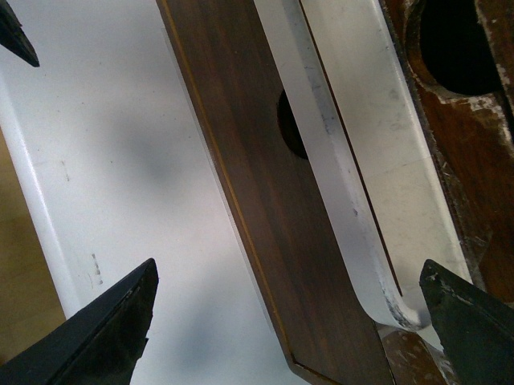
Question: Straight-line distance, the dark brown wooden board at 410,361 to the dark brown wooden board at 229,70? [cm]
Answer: ~18.7 cm

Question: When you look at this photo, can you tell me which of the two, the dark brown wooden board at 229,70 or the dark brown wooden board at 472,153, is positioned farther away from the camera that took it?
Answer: the dark brown wooden board at 229,70

